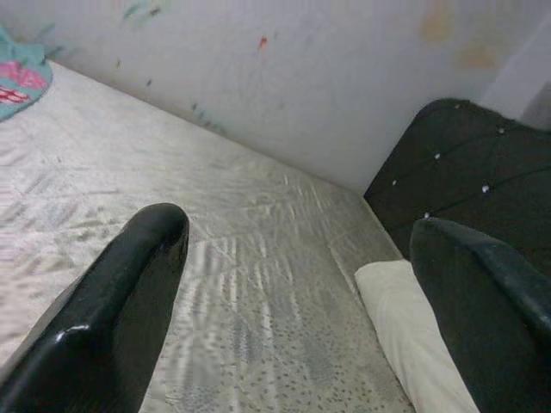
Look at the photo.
measured depth of point (15, 173): 657 millimetres
measured depth of point (241, 199): 1003 millimetres
measured depth of point (178, 146): 1102 millimetres
measured depth of point (84, 97): 1078 millimetres
measured depth of point (235, 359): 542 millimetres
